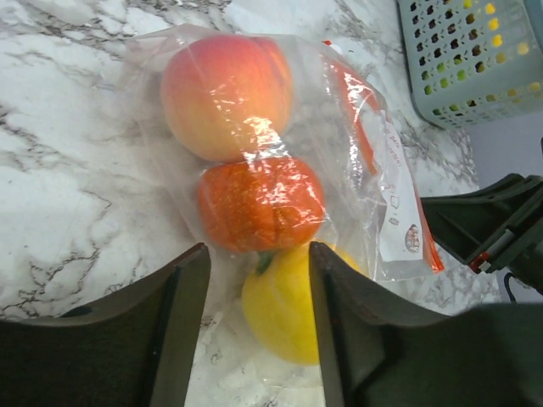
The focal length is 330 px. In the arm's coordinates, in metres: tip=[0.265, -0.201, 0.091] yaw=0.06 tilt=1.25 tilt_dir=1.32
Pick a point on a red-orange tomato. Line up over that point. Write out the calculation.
Red-orange tomato: pixel (263, 205)
Where the gripper would land: (176, 262)
Error right in the picture ≈ 0.007 m
Error up in the picture ≈ 0.023 m
Picture right, in the arm's axes = (cos(yaw), sin(yaw)) = (cos(0.06), sin(0.06)) = (0.998, 0.060)
Picture up, in the arm's axes = (-sin(yaw), cos(yaw)) = (-0.060, 0.998)
Move = error right × picture right + error up × picture up = 0.007 × (0.998, 0.060) + 0.023 × (-0.060, 0.998) = (0.006, 0.023) m
Target = tip + move = (0.265, -0.201) + (0.006, 0.023) = (0.271, -0.178) m
Length of the move = √(0.006² + 0.023²) = 0.024 m
Lined up to begin with (within 0.02 m)? 0.024 ≥ 0.02, so no
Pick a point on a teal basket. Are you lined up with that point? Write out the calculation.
Teal basket: pixel (473, 52)
Where the gripper would land: (176, 262)
Error right in the picture ≈ 0.336 m
Error up in the picture ≈ 0.277 m
Picture right, in the arm's axes = (cos(yaw), sin(yaw)) = (cos(0.06), sin(0.06)) = (0.998, 0.060)
Picture up, in the arm's axes = (-sin(yaw), cos(yaw)) = (-0.060, 0.998)
Move = error right × picture right + error up × picture up = 0.336 × (0.998, 0.060) + 0.277 × (-0.060, 0.998) = (0.319, 0.297) m
Target = tip + move = (0.265, -0.201) + (0.319, 0.297) = (0.584, 0.096) m
Length of the move = √(0.319² + 0.297²) = 0.436 m
Lined up (within 0.02 m)? 0.436 ≥ 0.02, so no
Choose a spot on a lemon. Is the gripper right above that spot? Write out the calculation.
Lemon: pixel (276, 296)
Where the gripper would land: (176, 262)
Error right in the picture ≈ 0.037 m
Error up in the picture ≈ -0.020 m
Picture right, in the arm's axes = (cos(yaw), sin(yaw)) = (cos(0.06), sin(0.06)) = (0.998, 0.060)
Picture up, in the arm's axes = (-sin(yaw), cos(yaw)) = (-0.060, 0.998)
Move = error right × picture right + error up × picture up = 0.037 × (0.998, 0.060) + (-0.020) × (-0.060, 0.998) = (0.038, -0.018) m
Target = tip + move = (0.265, -0.201) + (0.038, -0.018) = (0.303, -0.219) m
Length of the move = √(0.038² + (-0.018)²) = 0.042 m
Lined up (within 0.02 m)? 0.042 ≥ 0.02, so no
